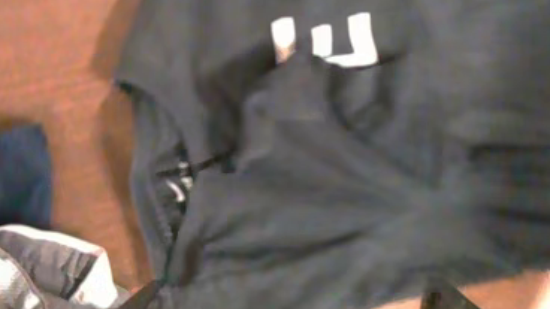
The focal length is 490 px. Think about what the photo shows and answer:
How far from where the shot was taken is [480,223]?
1.256 feet

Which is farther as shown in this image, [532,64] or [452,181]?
[532,64]

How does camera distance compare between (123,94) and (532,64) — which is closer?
(123,94)

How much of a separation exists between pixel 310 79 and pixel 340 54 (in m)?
0.06

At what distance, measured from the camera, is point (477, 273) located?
1.250ft

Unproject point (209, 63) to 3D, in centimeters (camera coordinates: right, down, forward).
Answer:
(-4.8, -6.8, 36.3)

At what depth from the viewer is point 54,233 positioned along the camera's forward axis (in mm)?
326

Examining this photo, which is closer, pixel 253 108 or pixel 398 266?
pixel 253 108

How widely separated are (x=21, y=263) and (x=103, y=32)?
17.5 centimetres

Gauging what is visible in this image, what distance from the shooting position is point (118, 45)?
37.5cm

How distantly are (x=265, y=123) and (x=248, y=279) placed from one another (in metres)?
0.11

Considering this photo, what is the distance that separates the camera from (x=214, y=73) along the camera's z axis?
1.192 ft

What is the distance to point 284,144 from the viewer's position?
0.36 metres

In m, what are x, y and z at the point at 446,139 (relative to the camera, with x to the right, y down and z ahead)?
(0.138, -0.012, 0.385)

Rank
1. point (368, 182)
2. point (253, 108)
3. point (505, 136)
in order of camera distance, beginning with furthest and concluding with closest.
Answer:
point (505, 136), point (368, 182), point (253, 108)

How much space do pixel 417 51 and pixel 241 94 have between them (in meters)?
0.15

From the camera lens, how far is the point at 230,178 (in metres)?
0.36

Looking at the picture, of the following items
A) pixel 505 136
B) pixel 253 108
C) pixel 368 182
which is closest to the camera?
pixel 253 108

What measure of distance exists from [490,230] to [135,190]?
0.907 feet

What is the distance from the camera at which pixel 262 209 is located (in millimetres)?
360

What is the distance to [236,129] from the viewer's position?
35.8cm

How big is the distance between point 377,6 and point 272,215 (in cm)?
19.3

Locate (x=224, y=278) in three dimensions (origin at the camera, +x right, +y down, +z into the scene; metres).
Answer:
(-0.034, 0.086, 0.345)
